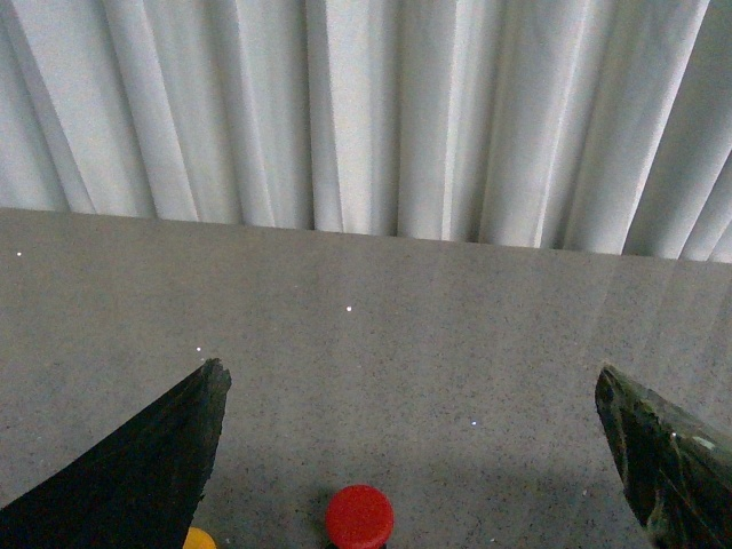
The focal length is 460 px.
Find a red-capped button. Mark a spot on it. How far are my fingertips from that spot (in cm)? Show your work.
Where the fingertips would meet: at (405, 377), depth ≈ 10.2 cm
Red-capped button: at (360, 518), depth ≈ 25.0 cm
Ahead = object depth − fingertip depth = 25.0 − 10.2 = 14.8 cm
Right of the fingertips ≈ -1.1 cm
Down from the fingertips ≈ 10.9 cm
Total distance = √(ahead² + right² + down²) = √(14.8² + (-1.1)² + 10.9²) = 18.4 cm
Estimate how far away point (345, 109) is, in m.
0.589
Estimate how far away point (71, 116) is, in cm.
62.7
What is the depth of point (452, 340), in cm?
49.4
